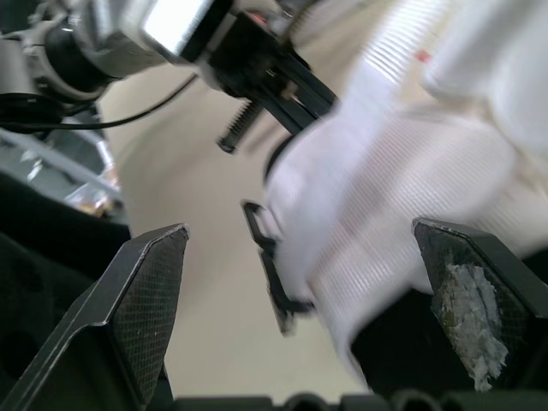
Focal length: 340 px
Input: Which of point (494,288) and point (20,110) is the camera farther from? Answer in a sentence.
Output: Of the two, point (494,288) and point (20,110), the farther is point (20,110).
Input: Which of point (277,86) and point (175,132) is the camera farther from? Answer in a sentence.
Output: Of the two, point (277,86) and point (175,132), the farther is point (175,132).
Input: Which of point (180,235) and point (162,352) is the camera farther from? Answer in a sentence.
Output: Of the two, point (180,235) and point (162,352), the farther is point (180,235).
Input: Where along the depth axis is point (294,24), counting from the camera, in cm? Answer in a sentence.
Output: Point (294,24) has a depth from the camera of 17.3 cm.
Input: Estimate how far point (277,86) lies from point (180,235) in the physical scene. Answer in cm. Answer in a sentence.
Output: The actual distance between point (180,235) and point (277,86) is close to 10.9 cm.
